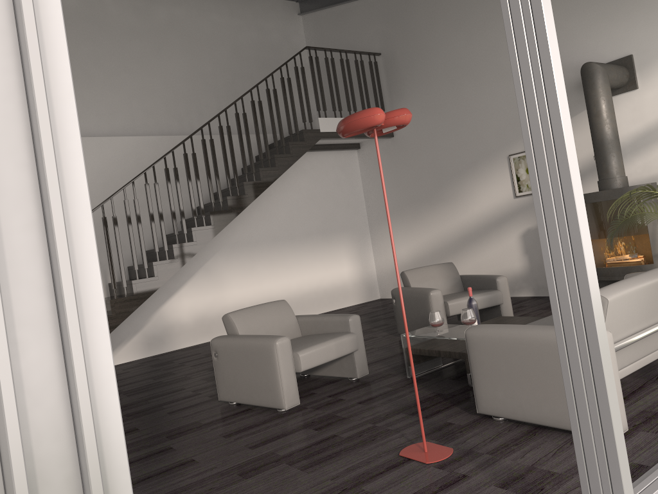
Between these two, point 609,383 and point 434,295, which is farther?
point 434,295

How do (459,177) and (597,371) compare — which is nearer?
(597,371)

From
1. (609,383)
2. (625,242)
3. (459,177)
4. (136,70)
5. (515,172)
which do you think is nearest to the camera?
(609,383)

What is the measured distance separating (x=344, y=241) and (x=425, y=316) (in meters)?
4.30

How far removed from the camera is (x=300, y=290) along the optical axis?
30.1 feet

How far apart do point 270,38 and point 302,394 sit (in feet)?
25.6

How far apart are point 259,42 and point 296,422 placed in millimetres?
8159

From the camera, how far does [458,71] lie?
822cm

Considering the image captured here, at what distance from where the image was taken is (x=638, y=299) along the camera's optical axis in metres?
3.01

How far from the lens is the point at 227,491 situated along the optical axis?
113 inches

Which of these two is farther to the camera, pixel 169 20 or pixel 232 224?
pixel 169 20

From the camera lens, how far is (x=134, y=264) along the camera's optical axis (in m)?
6.69

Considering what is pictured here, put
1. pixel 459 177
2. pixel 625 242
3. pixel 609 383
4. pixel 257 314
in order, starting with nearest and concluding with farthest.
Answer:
pixel 609 383
pixel 257 314
pixel 625 242
pixel 459 177

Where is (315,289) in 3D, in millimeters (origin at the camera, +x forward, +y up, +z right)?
(9344, -1052, -216)

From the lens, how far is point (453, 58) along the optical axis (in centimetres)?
826

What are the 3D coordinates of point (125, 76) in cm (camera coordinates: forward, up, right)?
(890, 232, -318)

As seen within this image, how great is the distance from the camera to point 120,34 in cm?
893

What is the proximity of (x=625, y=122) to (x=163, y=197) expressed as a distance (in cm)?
594

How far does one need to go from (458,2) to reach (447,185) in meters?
2.61

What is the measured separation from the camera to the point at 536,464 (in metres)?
2.64

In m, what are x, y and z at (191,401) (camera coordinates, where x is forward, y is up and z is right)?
(4.83, -1.50, -1.16)

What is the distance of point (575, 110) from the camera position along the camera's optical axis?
6.88 metres

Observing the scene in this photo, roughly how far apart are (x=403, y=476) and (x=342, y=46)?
866 centimetres
